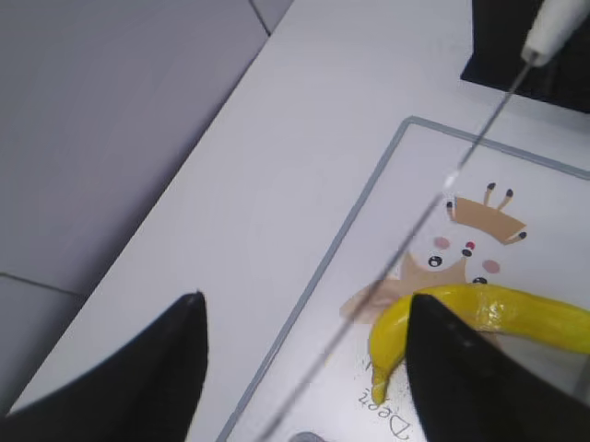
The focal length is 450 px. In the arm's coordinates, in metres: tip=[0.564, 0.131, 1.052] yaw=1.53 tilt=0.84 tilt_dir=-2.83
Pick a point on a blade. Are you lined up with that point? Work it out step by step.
Blade: at (333, 344)
Going straight down, the gripper lands at: (426, 383)
Error right in the image ≈ -0.074 m
Error up in the image ≈ 0.031 m
Image right, in the arm's axes = (cos(yaw), sin(yaw)) = (cos(1.53), sin(1.53)) = (0.041, 0.999)
Image up, in the arm's axes = (-sin(yaw), cos(yaw)) = (-0.999, 0.041)
Move = error right · image right + error up · image up = -0.074 · (0.041, 0.999) + 0.031 · (-0.999, 0.041) = (-0.034, -0.073) m
Goal = tip + move = (0.564, 0.131) + (-0.034, -0.073) = (0.530, 0.058) m
Distance to move = √((-0.034)² + (-0.073)²) = 0.081 m
Lined up (within 0.02 m)? 0.081 ≥ 0.02, so no
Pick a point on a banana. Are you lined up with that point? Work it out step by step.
Banana: at (490, 308)
Going straight down, the gripper lands at: (426, 383)
Error right in the image ≈ 0.054 m
Error up in the image ≈ 0.049 m
Image right, in the arm's axes = (cos(yaw), sin(yaw)) = (cos(1.53), sin(1.53)) = (0.041, 0.999)
Image up, in the arm's axes = (-sin(yaw), cos(yaw)) = (-0.999, 0.041)
Move = error right · image right + error up · image up = 0.054 · (0.041, 0.999) + 0.049 · (-0.999, 0.041) = (-0.047, 0.056) m
Goal = tip + move = (0.564, 0.131) + (-0.047, 0.056) = (0.517, 0.187) m
Distance to move = √((-0.047)² + 0.056²) = 0.073 m
Lined up (within 0.02 m)? 0.073 ≥ 0.02, so no
